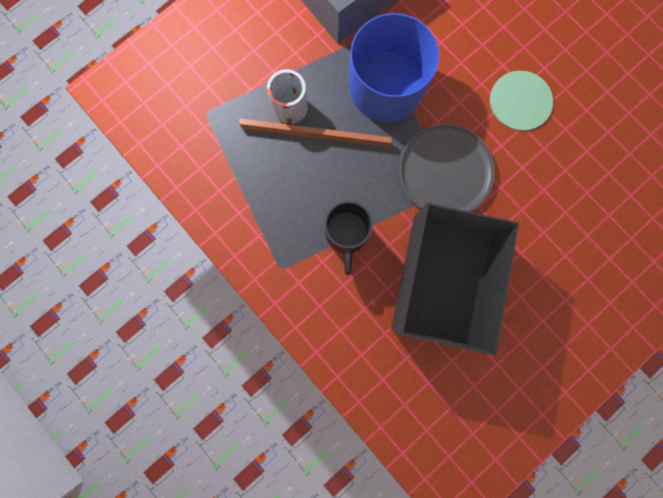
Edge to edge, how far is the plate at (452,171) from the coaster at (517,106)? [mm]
51
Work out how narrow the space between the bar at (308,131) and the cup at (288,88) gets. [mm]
9
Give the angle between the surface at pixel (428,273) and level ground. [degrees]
0
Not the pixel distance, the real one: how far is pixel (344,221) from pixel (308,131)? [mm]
157
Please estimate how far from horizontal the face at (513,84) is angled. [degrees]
0
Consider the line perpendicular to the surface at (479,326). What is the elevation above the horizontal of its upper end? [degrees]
1
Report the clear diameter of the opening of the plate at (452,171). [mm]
149
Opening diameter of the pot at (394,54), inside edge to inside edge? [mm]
126
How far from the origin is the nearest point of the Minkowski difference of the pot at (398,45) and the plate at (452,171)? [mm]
35
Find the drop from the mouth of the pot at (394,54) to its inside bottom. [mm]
89
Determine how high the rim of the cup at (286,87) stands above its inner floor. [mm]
64
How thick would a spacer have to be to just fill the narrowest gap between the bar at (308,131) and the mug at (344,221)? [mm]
116
